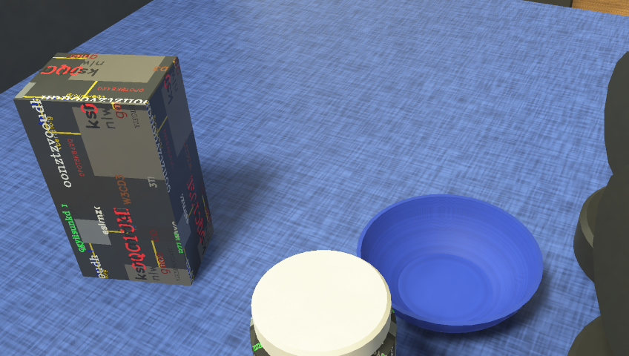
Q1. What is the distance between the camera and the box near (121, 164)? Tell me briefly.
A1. The box near (121, 164) sits about 44.4 cm away.

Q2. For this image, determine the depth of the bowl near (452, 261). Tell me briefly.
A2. 51.1 cm, roughly.

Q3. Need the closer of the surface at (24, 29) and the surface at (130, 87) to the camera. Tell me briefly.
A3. That would be the surface at (130, 87).

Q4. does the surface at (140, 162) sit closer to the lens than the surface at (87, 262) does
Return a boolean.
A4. true

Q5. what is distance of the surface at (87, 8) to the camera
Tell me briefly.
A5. 83.8 cm, roughly.

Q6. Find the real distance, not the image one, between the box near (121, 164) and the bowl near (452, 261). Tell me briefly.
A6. Just about 25.4 cm.

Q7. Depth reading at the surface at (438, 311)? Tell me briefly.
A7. I'd say 47.4 cm.

